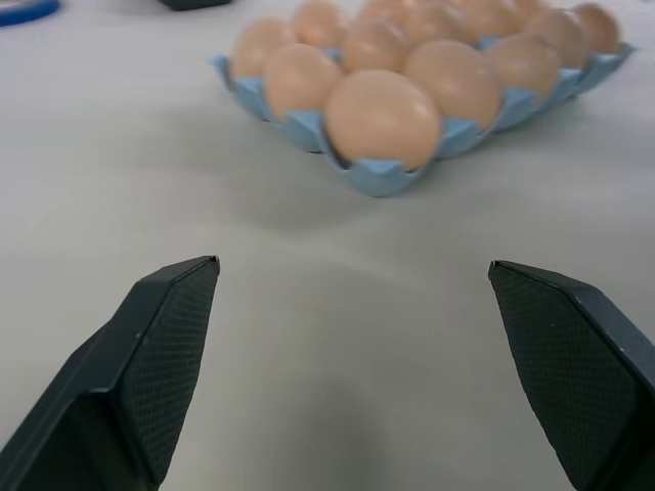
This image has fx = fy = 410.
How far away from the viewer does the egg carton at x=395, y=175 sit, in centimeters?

It's 16.1 centimeters away.

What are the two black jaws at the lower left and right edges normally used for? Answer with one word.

Gripping

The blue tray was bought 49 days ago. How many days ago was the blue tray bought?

The blue tray was bought 49 days ago.

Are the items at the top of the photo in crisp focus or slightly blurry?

Slightly blurry

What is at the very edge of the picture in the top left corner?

It is part of a blue, curved object.

